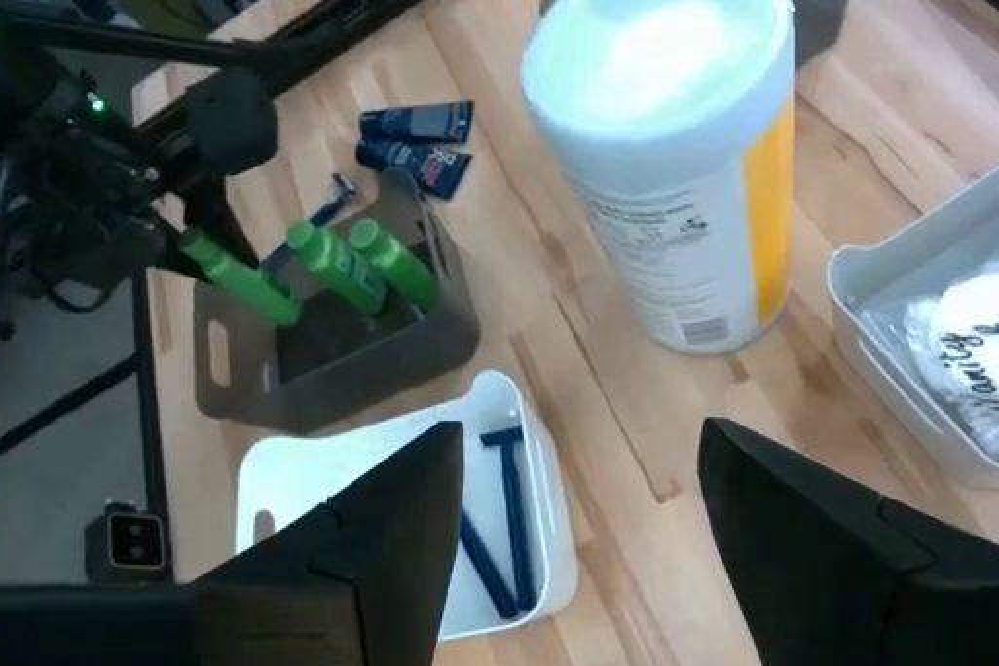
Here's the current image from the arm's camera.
Drawing a vertical divider line midway between the green bottle at (x=335, y=263) and the white cylinder at (x=657, y=76), which side of it is the white cylinder at (x=657, y=76) on, right or left?
Right
To move the grey tray at (x=324, y=390) away from the middle of the image, do I slide it left or right?
Left
Is `depth(the white cylinder at (x=657, y=76)) - depth(the green bottle at (x=335, y=263))` negative or positive?
Negative
If the image were wrongly displayed as its mirror image, which way would one look from the green bottle at (x=335, y=263) to find the white cylinder at (x=657, y=76), right or left?
Left
Would the camera flash's light be weaker by the time it reached the white cylinder at (x=657, y=76) than at the green bottle at (x=335, y=263)?
No
